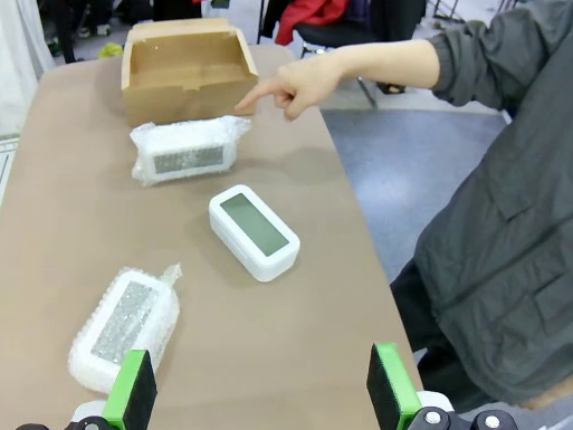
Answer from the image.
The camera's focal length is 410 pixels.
pixel of the open cardboard box	183,68
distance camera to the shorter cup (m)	shorter cup not visible
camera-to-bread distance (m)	not in frame
bare white clock (x, y)	254,229
max dimension of the bubble-wrapped clock at 183,150 (m)	0.153
